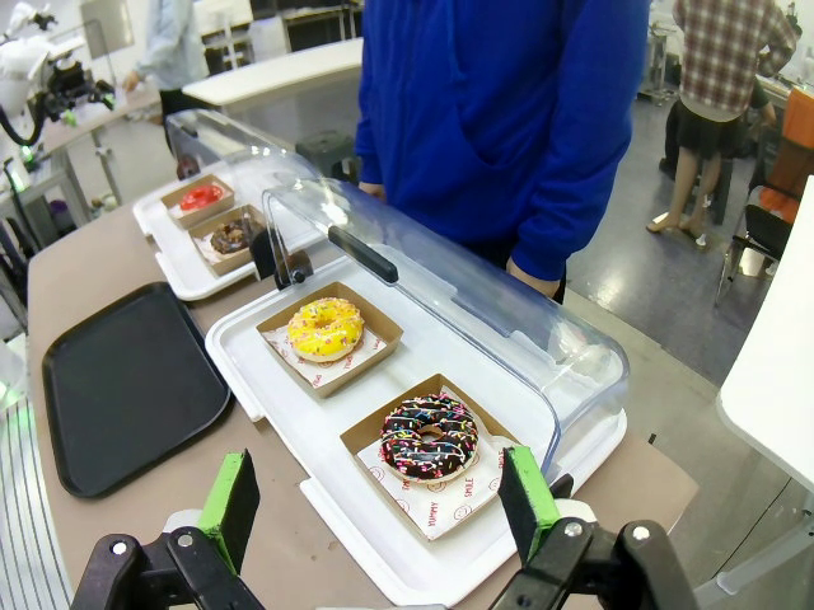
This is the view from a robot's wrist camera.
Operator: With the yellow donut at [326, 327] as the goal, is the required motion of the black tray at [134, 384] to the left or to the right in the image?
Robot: right
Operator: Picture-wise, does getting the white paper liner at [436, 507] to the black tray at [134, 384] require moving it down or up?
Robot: up
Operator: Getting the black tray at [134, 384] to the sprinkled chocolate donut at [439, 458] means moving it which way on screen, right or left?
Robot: right
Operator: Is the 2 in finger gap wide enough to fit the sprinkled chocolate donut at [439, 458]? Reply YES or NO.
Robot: NO
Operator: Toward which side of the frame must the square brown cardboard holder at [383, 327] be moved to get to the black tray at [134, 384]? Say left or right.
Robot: left
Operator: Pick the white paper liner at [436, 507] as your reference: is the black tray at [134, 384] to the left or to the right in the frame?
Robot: left
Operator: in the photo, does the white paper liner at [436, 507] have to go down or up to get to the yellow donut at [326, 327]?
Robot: up
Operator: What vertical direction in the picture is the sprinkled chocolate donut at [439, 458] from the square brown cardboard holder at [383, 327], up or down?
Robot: down
